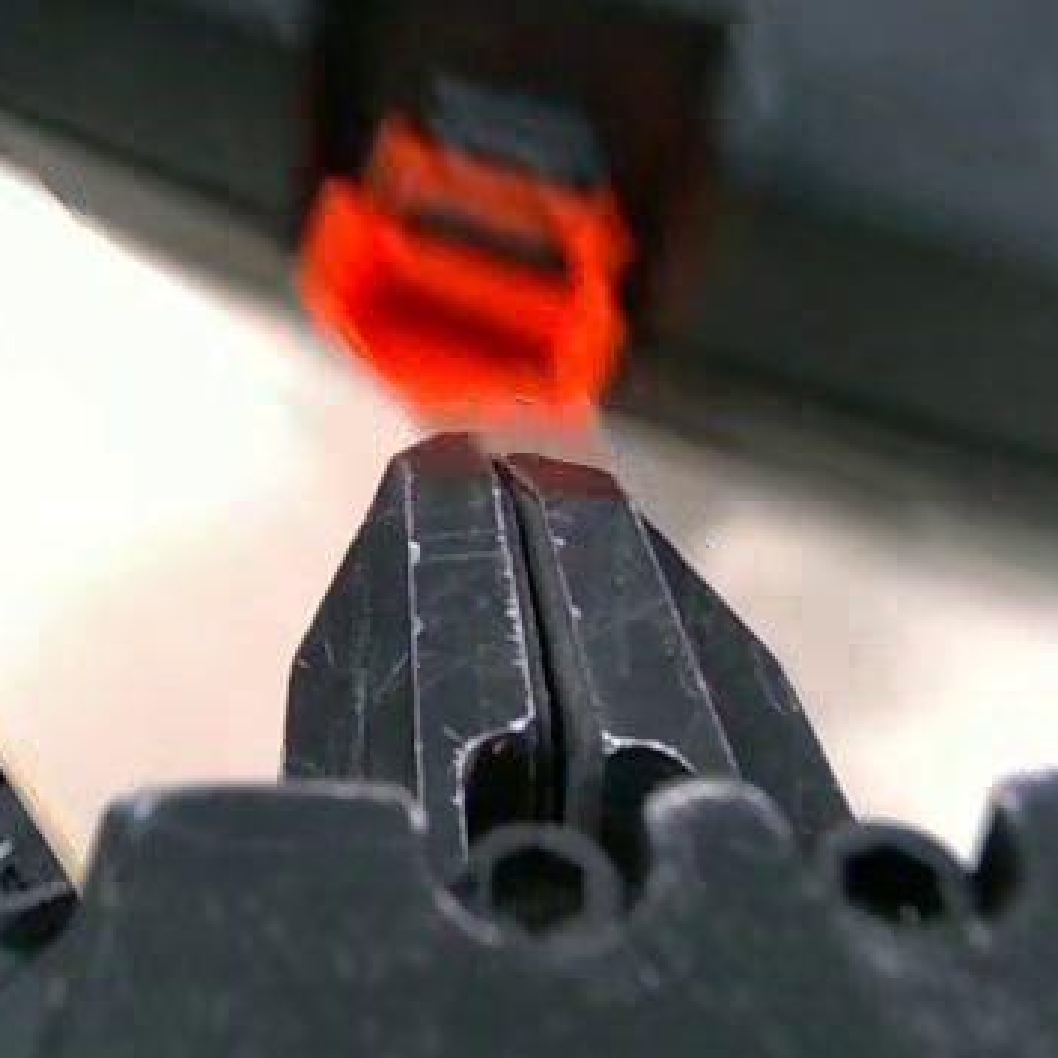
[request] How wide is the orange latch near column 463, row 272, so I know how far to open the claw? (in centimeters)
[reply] 3.2 cm
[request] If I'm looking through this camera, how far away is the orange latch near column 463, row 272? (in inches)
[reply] 4.4 in
